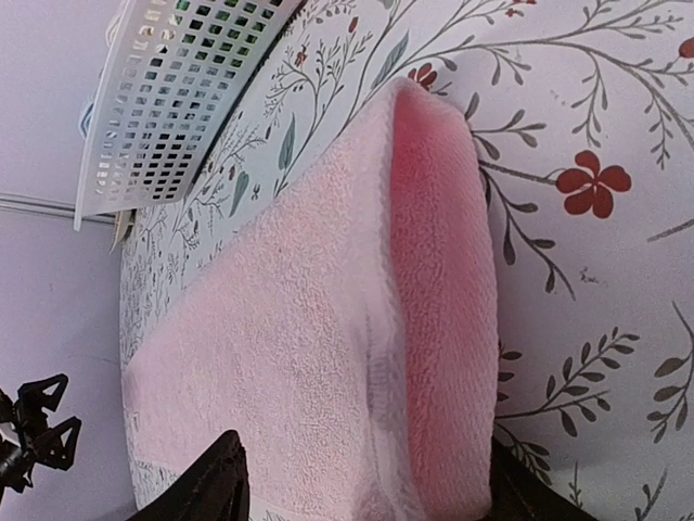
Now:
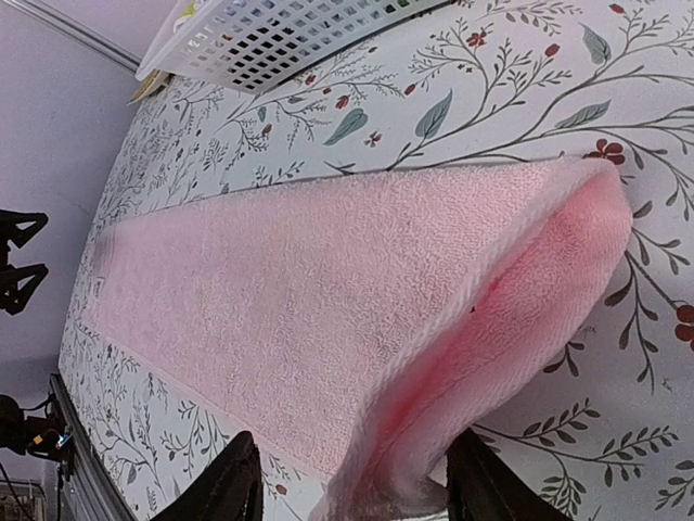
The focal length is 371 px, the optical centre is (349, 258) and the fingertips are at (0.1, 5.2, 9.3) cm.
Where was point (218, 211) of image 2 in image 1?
[178, 313]
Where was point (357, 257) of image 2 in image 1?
[261, 301]
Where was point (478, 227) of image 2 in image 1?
[325, 222]
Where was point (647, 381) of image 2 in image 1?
[560, 286]
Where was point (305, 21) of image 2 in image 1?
[171, 121]
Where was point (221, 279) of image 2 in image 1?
[197, 370]
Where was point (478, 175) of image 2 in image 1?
[310, 174]
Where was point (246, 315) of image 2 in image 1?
[217, 392]
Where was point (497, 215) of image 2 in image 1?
[331, 202]
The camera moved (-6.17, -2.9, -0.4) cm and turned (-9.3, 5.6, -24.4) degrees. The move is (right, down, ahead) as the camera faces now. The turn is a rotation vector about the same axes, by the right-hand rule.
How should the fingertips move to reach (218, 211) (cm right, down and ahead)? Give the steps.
Same point in image 1: (178, 313)
Lens distortion: too large to triangulate
Depth ≈ 25.7 cm
Right of the camera ≈ -9.5 cm
Down from the camera ≈ -3.4 cm
Offset = (right, down, depth) − fingertips = (-9.5, -3.4, 25.7) − (0.1, 5.2, 9.3) = (-9.6, -8.6, 16.4) cm
Is that point where the fingertips would close? no
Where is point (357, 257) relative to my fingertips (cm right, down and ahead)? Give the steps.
Same point in image 1: (261, 301)
Lens distortion: small
With the camera's turn undone = (261, 301) rotated by (9.3, -5.6, 24.4) degrees = (225, 193)
Parallax in x = 225 − 357 = -132 px
Pixels from centre = 225 − 349 = -124 px
Depth = (focal length × move right − pixels from centre × move ahead) / parallax = (371 × (-6.17) − (-124) × (-0.4)) / (-132) = (-2289.07 − 49.6) / (-132) = -2338.67 / (-132) = 17.7 cm
Right of the camera = (x − centre x) × depth / focal length = (357 − 349) × 17.7 / 371 = 0.4 cm
Down from the camera = (y − centre y) × depth / focal length = (257 − 258) × 17.7 / 371 = 0.0 cm
Offset = (right, down, depth) − fingertips = (0.4, 0.0, 17.7) − (0.1, 5.2, 9.3) = (0.3, -5.2, 8.4) cm
Is that point where the fingertips would close? no
